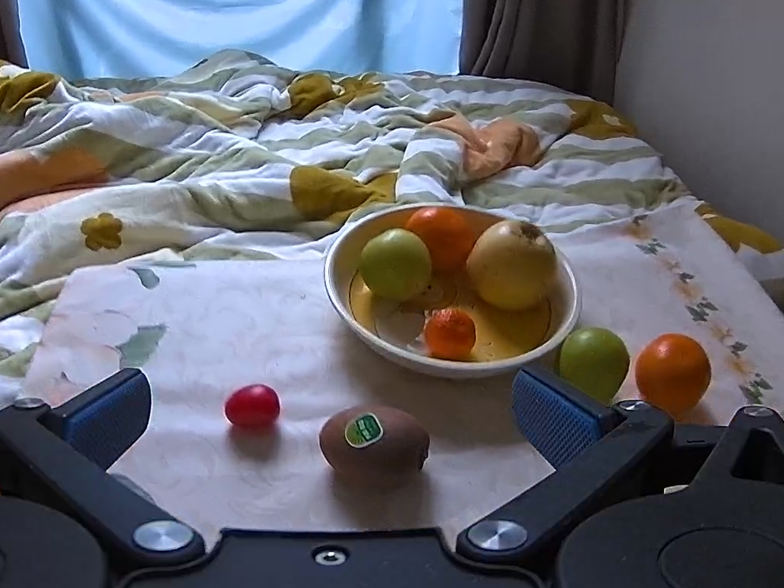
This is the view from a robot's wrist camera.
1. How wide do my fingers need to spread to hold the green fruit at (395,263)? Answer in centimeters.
5.3 cm
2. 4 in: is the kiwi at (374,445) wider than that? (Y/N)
N
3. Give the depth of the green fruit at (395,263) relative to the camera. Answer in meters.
0.417 m
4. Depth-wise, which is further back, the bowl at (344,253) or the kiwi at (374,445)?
The bowl
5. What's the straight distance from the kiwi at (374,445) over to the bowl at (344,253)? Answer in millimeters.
189 mm
